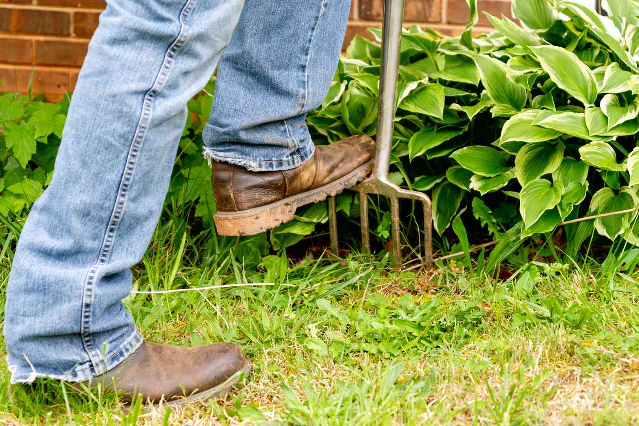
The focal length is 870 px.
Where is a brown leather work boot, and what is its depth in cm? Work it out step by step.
Position in the image: (175, 373)
Opposite edges: (73, 385), (250, 364)
Size in the image = sqrt((250 - 73)**2 + (385 - 364)**2) = 178 px
Physical size ~ 28.9 cm
Depth = focal length * physical size / size in the image = 870 * 28.9 / 178 = 141.3 cm
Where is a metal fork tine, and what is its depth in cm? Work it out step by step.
Position in the image: (395, 230)
Opposite edges: (393, 197), (397, 267)
Size in the image = sqrt((397 - 393)**2 + (267 - 197)**2) = 70 px
Physical size ~ 14.5 cm
Depth = focal length * physical size / size in the image = 870 * 14.5 / 70 = 180.2 cm
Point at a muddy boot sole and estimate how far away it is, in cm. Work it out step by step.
Position in the image: (284, 207)
Opposite edges: (218, 232), (371, 172)
Size in the image = sqrt((371 - 218)**2 + (232 - 172)**2) = 164 px
Physical size ~ 32.2 cm
Depth = focal length * physical size / size in the image = 870 * 32.2 / 164 = 170.8 cm
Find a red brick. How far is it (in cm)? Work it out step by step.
Position in the image: (60, 52)
Opposite edges: (35, 52), (85, 52)
Size in the image = 85 - 35 = 50 px
Physical size ~ 13.6 cm
Depth = focal length * physical size / size in the image = 870 * 13.6 / 50 = 236.6 cm
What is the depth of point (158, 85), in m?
1.30
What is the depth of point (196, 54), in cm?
132.4
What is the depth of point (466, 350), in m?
1.50
